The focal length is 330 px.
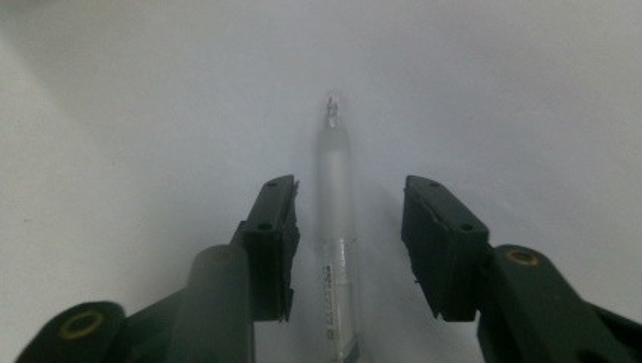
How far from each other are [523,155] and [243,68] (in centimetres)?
11.1

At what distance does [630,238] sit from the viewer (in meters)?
0.116

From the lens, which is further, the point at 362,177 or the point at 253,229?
the point at 362,177

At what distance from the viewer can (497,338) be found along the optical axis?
6.4 cm

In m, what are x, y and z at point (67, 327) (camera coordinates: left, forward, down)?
(0.040, 0.052, 0.023)

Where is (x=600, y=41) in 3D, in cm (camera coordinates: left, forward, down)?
(-11.1, 13.0, -5.6)

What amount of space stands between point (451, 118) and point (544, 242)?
0.180 feet

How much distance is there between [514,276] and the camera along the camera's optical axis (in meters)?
0.061

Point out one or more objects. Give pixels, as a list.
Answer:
- clear pen (338, 227)

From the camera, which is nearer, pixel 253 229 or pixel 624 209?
pixel 253 229

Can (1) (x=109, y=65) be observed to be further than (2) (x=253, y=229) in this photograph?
Yes

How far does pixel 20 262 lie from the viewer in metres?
0.115

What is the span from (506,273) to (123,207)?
0.121 meters

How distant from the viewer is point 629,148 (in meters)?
0.122

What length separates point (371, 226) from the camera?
0.117 m

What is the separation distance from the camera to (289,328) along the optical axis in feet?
0.364

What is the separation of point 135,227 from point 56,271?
0.030m

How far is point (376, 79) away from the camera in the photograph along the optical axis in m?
0.127
